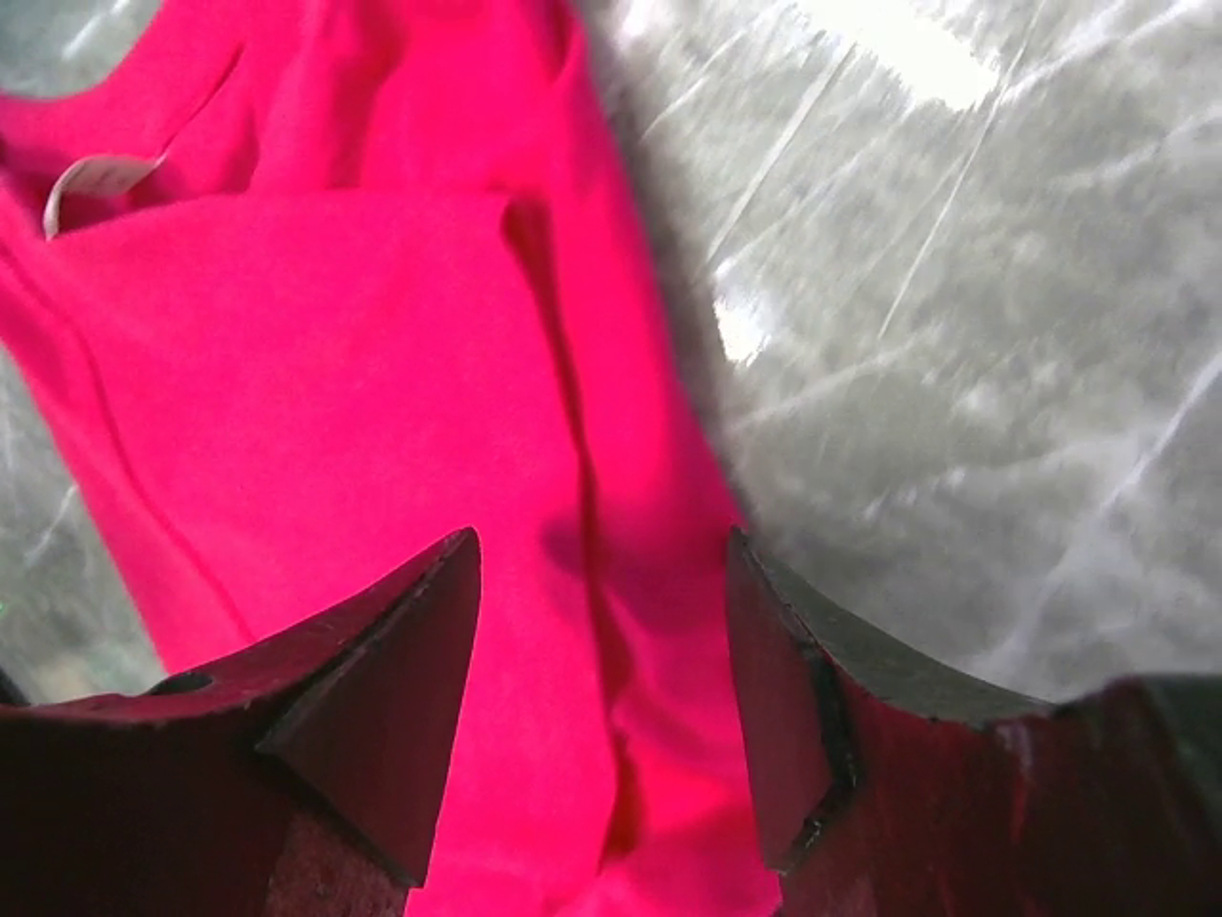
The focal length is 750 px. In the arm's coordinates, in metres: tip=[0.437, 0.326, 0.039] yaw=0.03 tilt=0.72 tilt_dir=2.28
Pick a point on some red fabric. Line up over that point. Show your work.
Red fabric: at (363, 333)
Spot straight below the gripper: (624, 528)
Error right in the picture ≈ -0.068 m
Error up in the picture ≈ 0.036 m
Picture right, in the arm's axes = (cos(yaw), sin(yaw)) = (cos(0.03), sin(0.03)) = (1.000, 0.030)
Picture up, in the arm's axes = (-sin(yaw), cos(yaw)) = (-0.030, 1.000)
Move = error right · picture right + error up · picture up = -0.068 · (1.000, 0.030) + 0.036 · (-0.030, 1.000) = (-0.069, 0.034) m
Target = tip + move = (0.437, 0.326) + (-0.069, 0.034) = (0.368, 0.360) m
Length of the move = √((-0.069)² + 0.034²) = 0.077 m
Lined up already (within 0.02 m)? 0.077 ≥ 0.02, so no
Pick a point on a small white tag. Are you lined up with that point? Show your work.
Small white tag: at (100, 176)
Spot straight below the gripper: (624, 528)
Error right in the picture ≈ -0.155 m
Error up in the picture ≈ 0.072 m
Picture right, in the arm's axes = (cos(yaw), sin(yaw)) = (cos(0.03), sin(0.03)) = (1.000, 0.030)
Picture up, in the arm's axes = (-sin(yaw), cos(yaw)) = (-0.030, 1.000)
Move = error right · picture right + error up · picture up = -0.155 · (1.000, 0.030) + 0.072 · (-0.030, 1.000) = (-0.157, 0.067) m
Target = tip + move = (0.437, 0.326) + (-0.157, 0.067) = (0.280, 0.393) m
Length of the move = √((-0.157)² + 0.067²) = 0.171 m
Lined up (within 0.02 m)? 0.171 ≥ 0.02, so no
